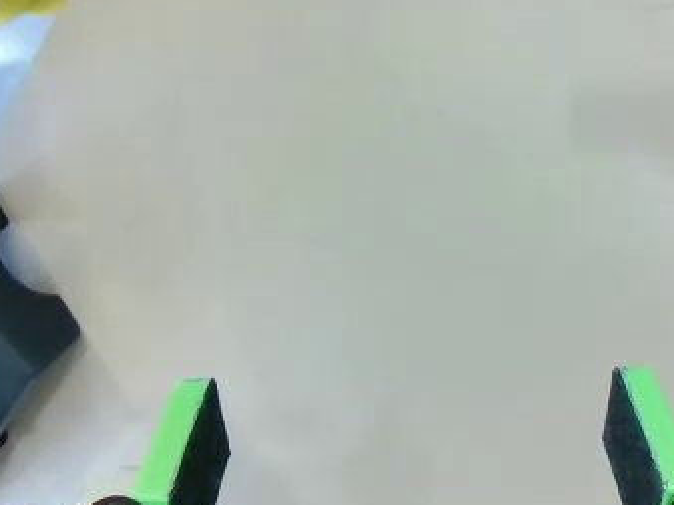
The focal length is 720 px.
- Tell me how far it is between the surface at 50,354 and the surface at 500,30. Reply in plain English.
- ~410 mm
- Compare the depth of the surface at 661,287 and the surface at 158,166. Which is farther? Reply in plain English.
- The surface at 158,166, it's more distant.
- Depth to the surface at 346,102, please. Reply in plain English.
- Close to 387 mm.
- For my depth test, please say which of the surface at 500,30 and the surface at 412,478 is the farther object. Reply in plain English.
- Looks like the surface at 412,478.
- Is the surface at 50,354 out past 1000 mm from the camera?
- No.
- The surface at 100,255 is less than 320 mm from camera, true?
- No.
